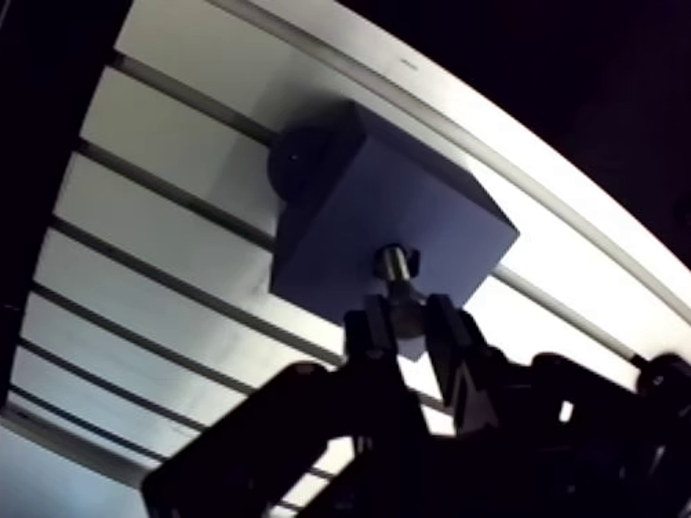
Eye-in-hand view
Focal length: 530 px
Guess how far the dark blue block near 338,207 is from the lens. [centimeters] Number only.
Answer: 19.6
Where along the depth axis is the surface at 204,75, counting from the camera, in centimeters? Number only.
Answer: 23.5
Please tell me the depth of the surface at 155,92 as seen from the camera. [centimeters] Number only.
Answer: 23.7
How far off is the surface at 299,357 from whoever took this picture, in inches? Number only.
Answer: 12.4
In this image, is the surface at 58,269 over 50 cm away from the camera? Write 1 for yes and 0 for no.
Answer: 0
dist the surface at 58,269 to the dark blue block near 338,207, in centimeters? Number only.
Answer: 18.7
